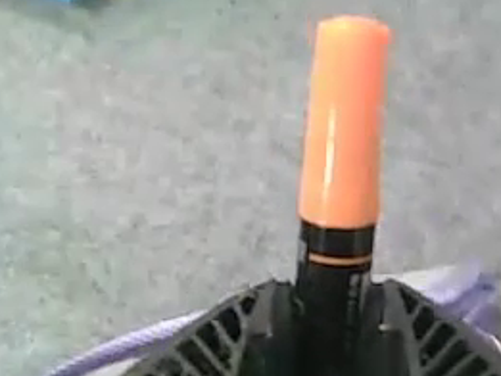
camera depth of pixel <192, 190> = 52 centimetres.
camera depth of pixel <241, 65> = 56 centimetres.
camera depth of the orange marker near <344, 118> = 13 centimetres.
